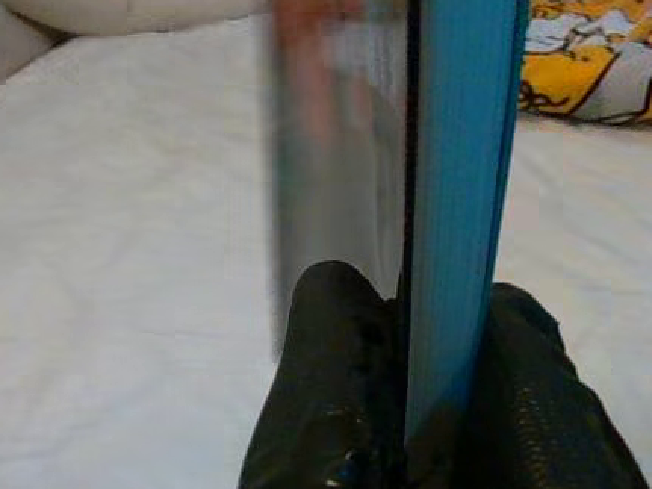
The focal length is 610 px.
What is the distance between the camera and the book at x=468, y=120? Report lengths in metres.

around 0.06 metres

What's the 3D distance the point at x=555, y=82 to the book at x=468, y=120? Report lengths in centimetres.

around 59 centimetres

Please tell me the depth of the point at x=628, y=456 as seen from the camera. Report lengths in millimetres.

around 59 millimetres

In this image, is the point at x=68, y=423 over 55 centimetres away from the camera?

nope

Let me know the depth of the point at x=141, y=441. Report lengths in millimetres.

around 357 millimetres

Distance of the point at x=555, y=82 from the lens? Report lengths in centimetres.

around 59 centimetres

